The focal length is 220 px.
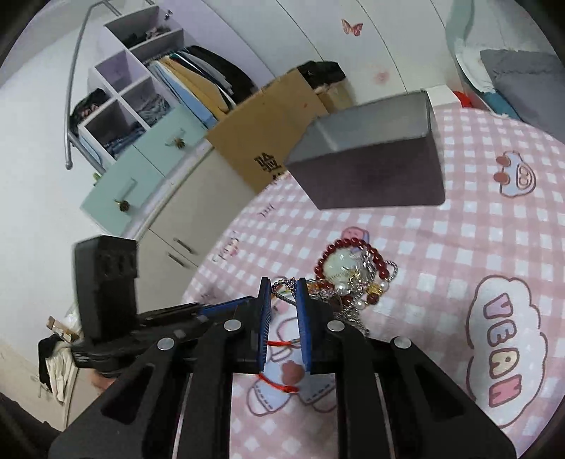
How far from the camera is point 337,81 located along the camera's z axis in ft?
3.12

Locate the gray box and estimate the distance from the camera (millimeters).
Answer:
[371, 158], 150 millimeters

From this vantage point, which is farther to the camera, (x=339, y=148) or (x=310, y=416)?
(x=339, y=148)

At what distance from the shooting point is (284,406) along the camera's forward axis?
0.12 meters

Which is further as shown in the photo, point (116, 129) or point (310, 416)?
point (116, 129)

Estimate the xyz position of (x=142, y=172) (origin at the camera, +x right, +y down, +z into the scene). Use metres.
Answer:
(-0.635, -0.260, 0.824)

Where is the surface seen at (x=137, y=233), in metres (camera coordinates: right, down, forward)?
(-0.621, 0.015, 0.792)

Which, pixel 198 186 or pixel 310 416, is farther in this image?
pixel 198 186

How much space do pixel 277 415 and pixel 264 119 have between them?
32.59 inches

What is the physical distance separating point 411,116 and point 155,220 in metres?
0.91

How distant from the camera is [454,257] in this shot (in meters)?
0.12

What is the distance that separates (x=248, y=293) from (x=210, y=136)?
2.944 feet

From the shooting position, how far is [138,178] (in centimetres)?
81.3

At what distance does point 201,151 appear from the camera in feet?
3.35

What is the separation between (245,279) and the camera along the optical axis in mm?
241

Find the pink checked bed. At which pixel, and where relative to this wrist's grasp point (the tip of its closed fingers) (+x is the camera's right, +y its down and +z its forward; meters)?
[459, 254], offset (0.122, -0.020, -0.016)

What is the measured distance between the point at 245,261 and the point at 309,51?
1329mm

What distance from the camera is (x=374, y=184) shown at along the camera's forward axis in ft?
0.56

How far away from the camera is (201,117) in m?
0.99
